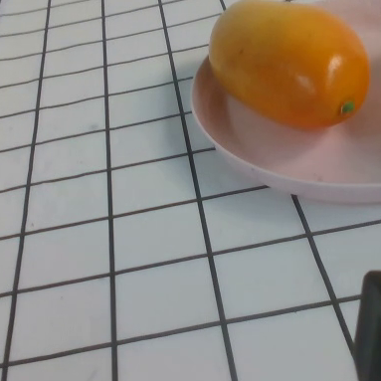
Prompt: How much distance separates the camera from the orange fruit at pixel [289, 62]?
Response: 298 millimetres

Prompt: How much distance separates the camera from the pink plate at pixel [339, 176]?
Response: 303 millimetres

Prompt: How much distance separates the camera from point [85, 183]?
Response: 334 millimetres

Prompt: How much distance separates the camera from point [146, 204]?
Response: 313 millimetres

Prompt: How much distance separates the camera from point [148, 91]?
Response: 392 millimetres

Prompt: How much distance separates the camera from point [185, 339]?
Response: 250 millimetres

